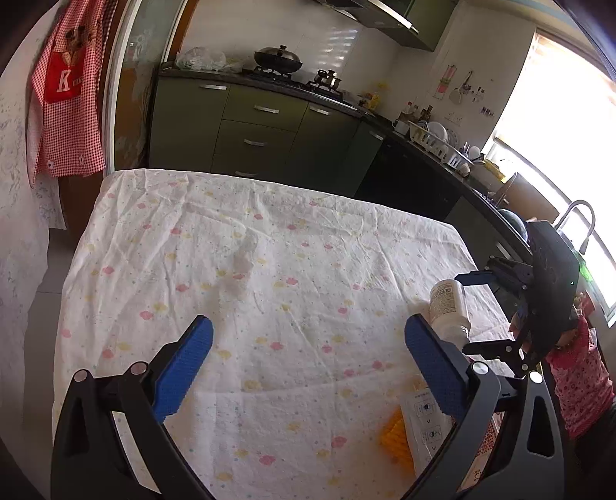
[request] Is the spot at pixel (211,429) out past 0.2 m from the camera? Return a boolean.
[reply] false
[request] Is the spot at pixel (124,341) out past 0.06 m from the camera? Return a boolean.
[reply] true
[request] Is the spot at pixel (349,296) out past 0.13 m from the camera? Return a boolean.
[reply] true
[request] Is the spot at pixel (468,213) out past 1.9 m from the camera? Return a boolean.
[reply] false
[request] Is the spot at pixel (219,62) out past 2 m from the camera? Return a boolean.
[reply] false
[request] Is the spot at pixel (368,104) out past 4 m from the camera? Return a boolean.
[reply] false
